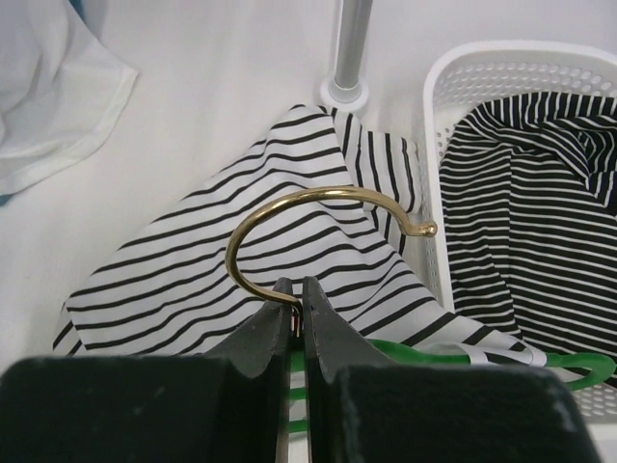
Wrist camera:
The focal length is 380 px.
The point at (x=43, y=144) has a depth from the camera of 37.3 centimetres.
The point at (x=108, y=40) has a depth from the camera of 43.7 centimetres.
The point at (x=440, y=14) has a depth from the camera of 48.1 centimetres.
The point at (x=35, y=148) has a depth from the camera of 36.9 centimetres.
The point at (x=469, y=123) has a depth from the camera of 42.8 centimetres.
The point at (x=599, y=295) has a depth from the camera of 35.4 centimetres.
